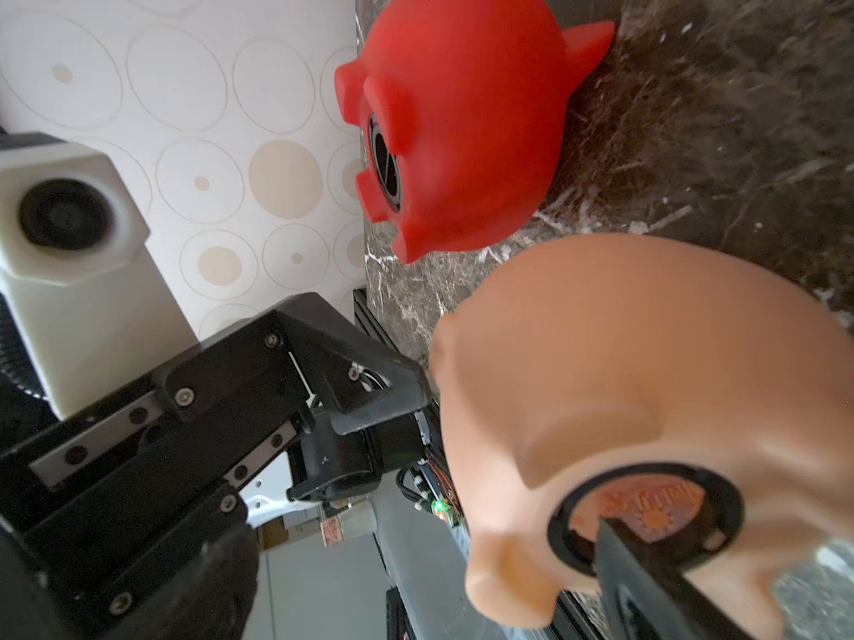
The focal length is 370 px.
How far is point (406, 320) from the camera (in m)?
0.463
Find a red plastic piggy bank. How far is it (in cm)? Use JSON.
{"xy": [466, 74], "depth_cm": 14.0}
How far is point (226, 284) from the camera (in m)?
0.583
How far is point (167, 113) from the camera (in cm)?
46.7
